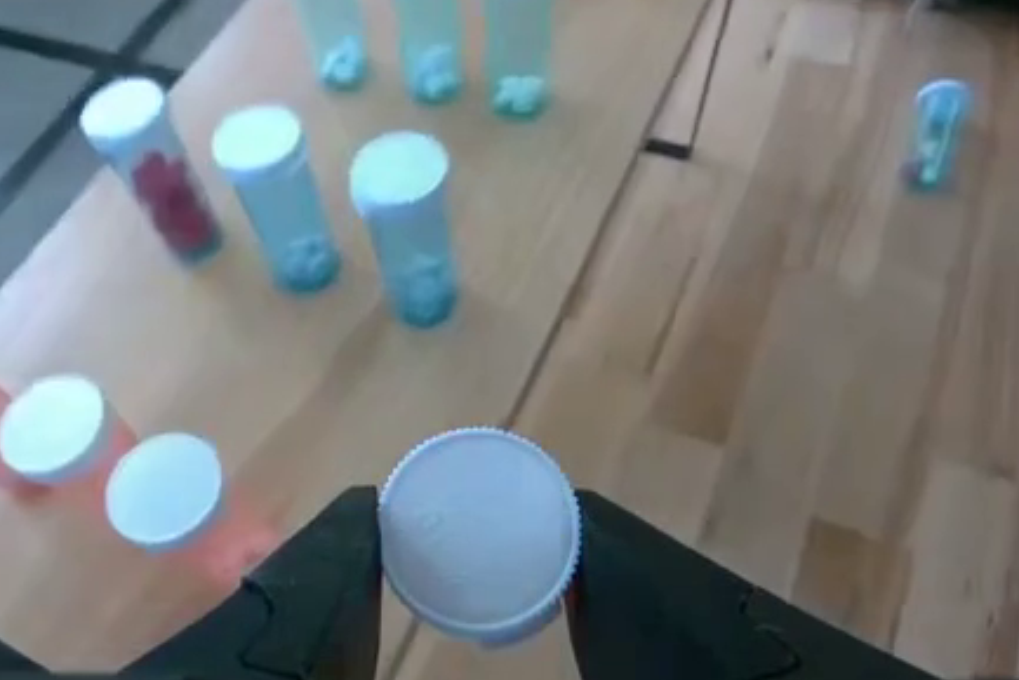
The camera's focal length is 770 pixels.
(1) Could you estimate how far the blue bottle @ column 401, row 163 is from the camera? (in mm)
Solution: About 201 millimetres.
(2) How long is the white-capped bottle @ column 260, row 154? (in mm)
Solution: It's about 62 millimetres long.
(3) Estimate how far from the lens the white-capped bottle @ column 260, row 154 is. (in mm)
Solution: It's 210 millimetres away.
